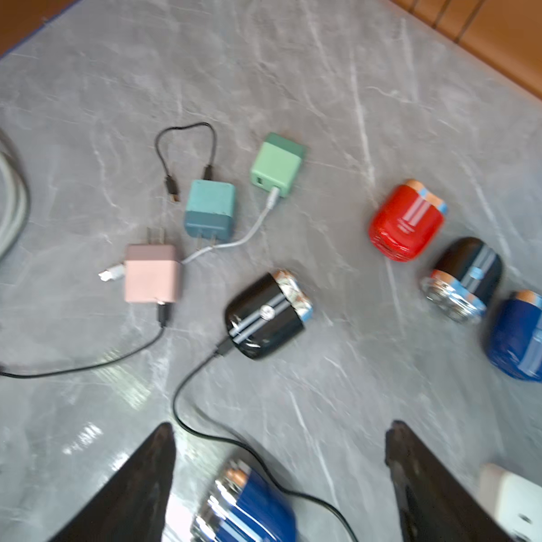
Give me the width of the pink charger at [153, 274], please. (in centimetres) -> 4.3 cm
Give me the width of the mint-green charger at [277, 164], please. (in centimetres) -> 4.2 cm
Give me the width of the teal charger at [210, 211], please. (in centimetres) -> 4.3 cm
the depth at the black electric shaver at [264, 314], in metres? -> 0.244 m
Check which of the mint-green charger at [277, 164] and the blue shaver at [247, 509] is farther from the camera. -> the mint-green charger
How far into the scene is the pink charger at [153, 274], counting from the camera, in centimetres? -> 24.9 cm
